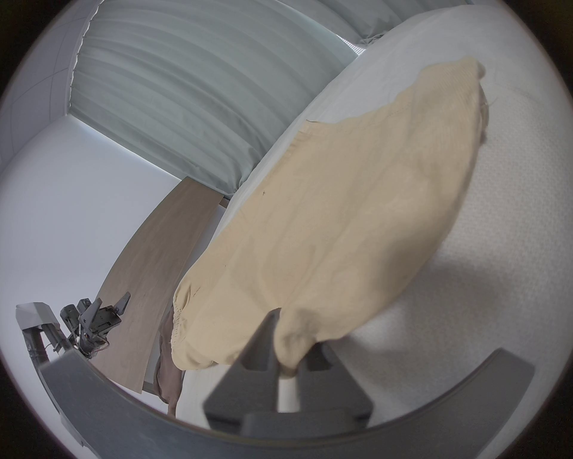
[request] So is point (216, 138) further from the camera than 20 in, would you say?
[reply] yes
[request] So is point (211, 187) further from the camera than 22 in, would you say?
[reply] yes
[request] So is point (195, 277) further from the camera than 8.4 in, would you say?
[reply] yes
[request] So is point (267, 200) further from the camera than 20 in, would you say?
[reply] no
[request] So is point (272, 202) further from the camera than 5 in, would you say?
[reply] yes
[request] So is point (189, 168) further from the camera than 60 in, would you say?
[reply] no
